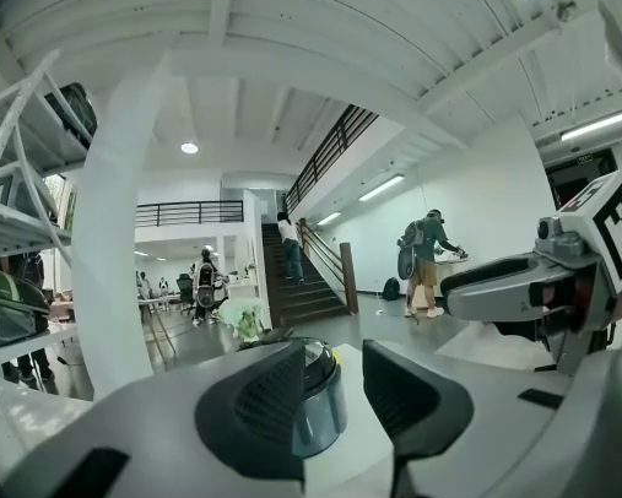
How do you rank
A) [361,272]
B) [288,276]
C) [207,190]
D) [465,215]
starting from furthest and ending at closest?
[207,190] > [361,272] > [288,276] > [465,215]

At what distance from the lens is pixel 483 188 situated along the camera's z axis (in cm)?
196.0

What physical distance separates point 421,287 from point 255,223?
107.86 inches

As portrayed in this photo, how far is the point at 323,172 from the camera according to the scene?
3.998 m

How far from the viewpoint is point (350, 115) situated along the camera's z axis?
291.1 centimetres

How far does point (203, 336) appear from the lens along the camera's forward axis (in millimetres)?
2768

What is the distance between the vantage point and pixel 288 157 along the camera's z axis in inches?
262.90

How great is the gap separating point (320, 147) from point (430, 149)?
7.998 feet

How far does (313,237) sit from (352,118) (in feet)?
9.339

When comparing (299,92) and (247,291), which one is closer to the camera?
(247,291)

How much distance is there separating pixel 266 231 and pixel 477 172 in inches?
210.24

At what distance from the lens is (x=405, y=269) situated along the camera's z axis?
8.683 feet

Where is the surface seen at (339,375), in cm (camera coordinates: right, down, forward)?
(5.7, 28.4, 36.2)

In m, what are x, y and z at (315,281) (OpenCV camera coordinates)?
(0.099, 0.691, 3.891)

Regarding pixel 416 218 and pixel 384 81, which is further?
pixel 416 218

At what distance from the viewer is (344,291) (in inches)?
142.60

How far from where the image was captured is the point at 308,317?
2.993m

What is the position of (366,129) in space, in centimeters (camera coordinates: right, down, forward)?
(77.6, -177.5, 237.3)

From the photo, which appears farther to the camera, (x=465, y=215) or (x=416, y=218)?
(x=416, y=218)

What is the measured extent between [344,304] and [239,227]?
15.200 feet

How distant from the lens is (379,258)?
409.4 centimetres

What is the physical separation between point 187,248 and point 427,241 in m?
6.728

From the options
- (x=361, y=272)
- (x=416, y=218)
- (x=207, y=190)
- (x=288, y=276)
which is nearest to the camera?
(x=416, y=218)
